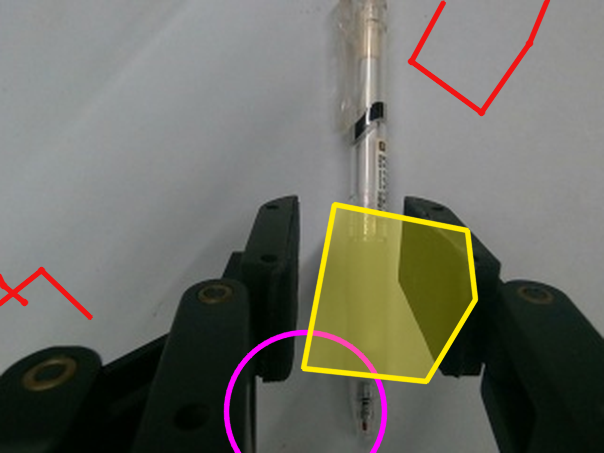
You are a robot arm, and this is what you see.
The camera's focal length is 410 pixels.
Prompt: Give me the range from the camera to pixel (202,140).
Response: 13.4 centimeters.

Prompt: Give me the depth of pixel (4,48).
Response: It's 14.2 centimeters away.

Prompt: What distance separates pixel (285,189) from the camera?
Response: Depth: 13.0 centimeters.

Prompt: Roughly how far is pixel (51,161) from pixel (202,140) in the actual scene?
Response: Close to 4.8 centimeters.

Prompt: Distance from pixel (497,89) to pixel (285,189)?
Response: Somewhere around 7.9 centimeters.

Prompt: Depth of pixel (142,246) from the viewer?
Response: 12.9 centimeters or so.

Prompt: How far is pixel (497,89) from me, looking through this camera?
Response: It's about 13.4 centimeters away.

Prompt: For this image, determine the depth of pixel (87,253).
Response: 12.9 centimeters from the camera.

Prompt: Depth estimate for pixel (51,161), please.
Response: I'd estimate 13.4 centimeters.

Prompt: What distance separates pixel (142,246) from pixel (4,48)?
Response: It's about 8.4 centimeters.

